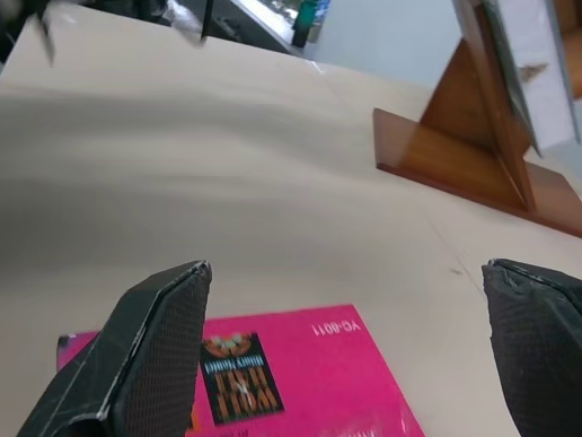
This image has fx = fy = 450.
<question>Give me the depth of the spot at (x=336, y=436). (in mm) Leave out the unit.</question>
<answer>188</answer>
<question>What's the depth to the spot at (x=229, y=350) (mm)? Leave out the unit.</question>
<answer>209</answer>
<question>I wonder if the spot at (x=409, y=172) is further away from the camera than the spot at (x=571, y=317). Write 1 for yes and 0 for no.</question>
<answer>1</answer>
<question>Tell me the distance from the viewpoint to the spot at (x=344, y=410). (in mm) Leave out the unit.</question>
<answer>200</answer>
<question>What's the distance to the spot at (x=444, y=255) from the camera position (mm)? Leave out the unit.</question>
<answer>377</answer>
